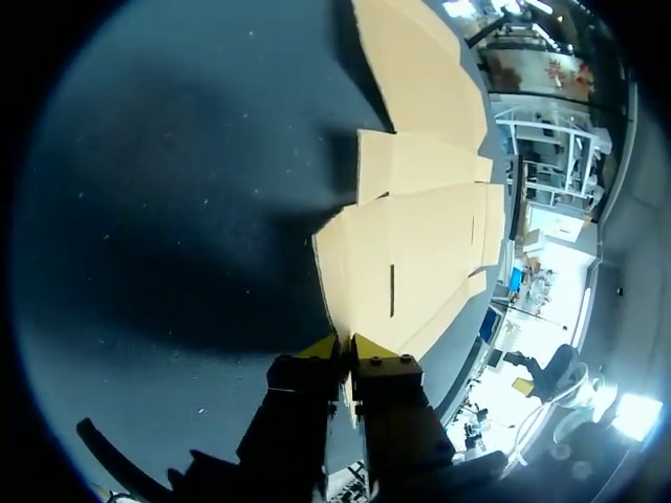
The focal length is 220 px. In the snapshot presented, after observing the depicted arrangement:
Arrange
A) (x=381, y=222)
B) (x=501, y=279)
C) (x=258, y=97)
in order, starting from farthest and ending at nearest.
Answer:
(x=501, y=279) → (x=381, y=222) → (x=258, y=97)

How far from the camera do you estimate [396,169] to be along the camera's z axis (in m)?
0.13

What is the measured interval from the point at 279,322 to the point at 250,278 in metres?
0.03

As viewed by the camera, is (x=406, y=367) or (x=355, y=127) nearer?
(x=406, y=367)

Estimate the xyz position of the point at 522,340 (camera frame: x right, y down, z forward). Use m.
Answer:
(3.417, 1.557, 3.018)

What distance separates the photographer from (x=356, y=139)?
0.342 feet

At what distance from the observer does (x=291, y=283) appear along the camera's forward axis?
0.10 m

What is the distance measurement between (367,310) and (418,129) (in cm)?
13.8

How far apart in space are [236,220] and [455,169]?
212mm

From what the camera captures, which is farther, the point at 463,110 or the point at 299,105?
the point at 463,110

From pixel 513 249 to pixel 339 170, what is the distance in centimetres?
151.2

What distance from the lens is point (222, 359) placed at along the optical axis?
0.08 meters

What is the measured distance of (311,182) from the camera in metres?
0.09

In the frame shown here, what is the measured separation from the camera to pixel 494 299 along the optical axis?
3363 mm

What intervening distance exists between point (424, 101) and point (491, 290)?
0.61 metres

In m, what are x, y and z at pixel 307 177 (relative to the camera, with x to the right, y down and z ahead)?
(-0.016, -0.036, 0.091)

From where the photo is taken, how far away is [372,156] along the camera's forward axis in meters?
0.10

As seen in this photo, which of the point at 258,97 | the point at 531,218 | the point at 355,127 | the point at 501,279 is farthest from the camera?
the point at 531,218

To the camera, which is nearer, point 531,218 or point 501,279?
point 501,279

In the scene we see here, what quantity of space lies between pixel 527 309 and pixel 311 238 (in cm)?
484.6

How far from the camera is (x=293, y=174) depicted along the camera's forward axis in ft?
0.28

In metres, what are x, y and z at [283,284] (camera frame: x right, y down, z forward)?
(-0.028, 0.011, 0.096)

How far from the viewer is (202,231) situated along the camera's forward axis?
0.07 meters
